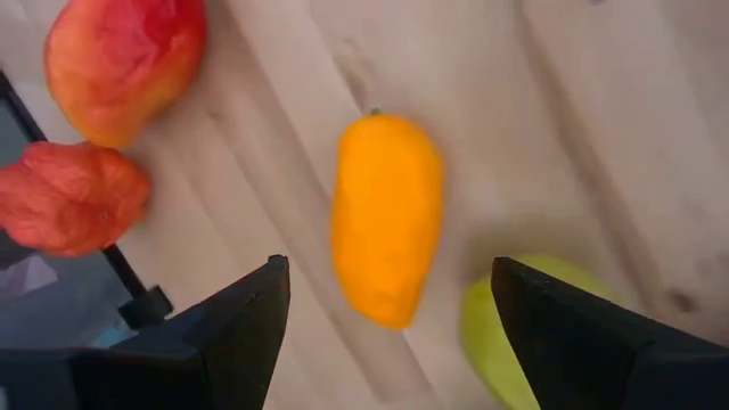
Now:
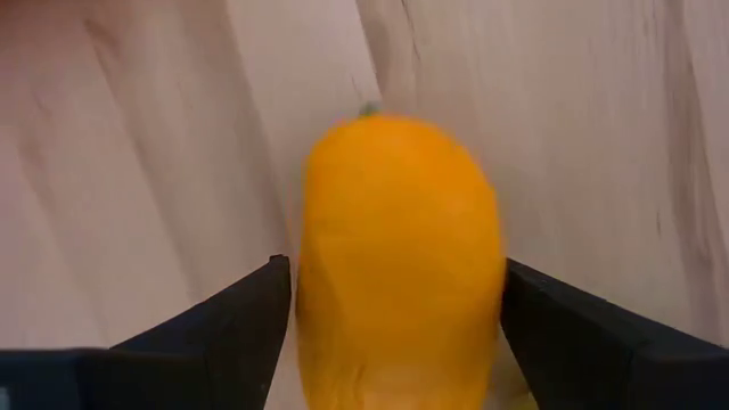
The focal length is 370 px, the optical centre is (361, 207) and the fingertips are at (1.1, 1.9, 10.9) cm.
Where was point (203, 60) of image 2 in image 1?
[267, 116]
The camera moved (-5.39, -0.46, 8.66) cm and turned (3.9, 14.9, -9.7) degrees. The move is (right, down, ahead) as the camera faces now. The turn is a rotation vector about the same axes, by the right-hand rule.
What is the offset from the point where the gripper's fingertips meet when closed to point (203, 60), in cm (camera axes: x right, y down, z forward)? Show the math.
Match in image 1: (267, 116)
Lens distortion: small
Without the rotation = (267, 116) rotated by (-3.9, -14.9, 9.7) degrees = (175, 110)
Parallax in y = 110 - 60 = 50 px
Pixels from centre = 110 - 207 = -97 px
Depth = (focal length * move down - pixels from centre * move ahead) / parallax = (370 * (-0.46) - (-97) * 8.66) / 50 = (-170.2 - (-840.02)) / 50 = 669.82 / 50 = 13.4 cm
Right of the camera = (x - centre x) * depth / focal length = (203 - 361) * 13.4 / 370 = -5.7 cm
Down from the camera = (y - centre y) * depth / focal length = (60 - 207) * 13.4 / 370 = -5.3 cm
Offset = (right, down, depth) - fingertips = (-5.7, -5.3, 13.4) - (1.1, 1.9, 10.9) = (-6.8, -7.2, 2.5) cm
Would the fingertips close on that exact spot? no
